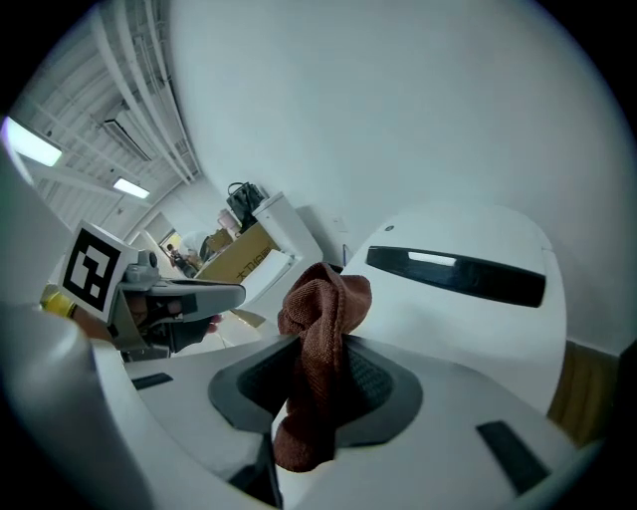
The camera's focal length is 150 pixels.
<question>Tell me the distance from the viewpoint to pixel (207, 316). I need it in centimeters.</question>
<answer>13.1 centimeters</answer>
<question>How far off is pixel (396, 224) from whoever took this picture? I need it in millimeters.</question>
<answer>310 millimeters</answer>
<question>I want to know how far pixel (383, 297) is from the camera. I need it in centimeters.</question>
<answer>23.7 centimeters</answer>
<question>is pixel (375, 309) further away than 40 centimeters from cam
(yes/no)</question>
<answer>No</answer>
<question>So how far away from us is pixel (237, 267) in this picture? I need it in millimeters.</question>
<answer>1011 millimeters</answer>
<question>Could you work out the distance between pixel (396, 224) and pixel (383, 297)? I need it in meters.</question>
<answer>0.172 meters</answer>
